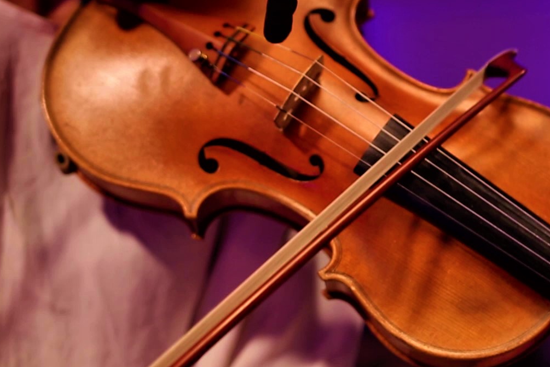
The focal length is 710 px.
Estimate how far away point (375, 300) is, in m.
0.377
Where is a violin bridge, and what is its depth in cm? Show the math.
Location: (299, 95)
Opposite edges: (278, 127), (322, 56)
Span in the image = sqrt((322 - 278)**2 + (127 - 56)**2) = 84 px
Real span ~ 4.9 cm
Depth = focal length * real span / span in the image = 710 * 4.9 / 84 = 41.4 cm
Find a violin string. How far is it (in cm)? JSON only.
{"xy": [478, 214], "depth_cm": 37.6}
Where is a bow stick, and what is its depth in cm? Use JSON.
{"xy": [282, 265], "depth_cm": 34.7}
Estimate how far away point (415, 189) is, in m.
0.381
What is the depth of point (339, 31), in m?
0.441
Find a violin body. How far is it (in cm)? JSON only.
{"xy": [311, 143], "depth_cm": 40.9}
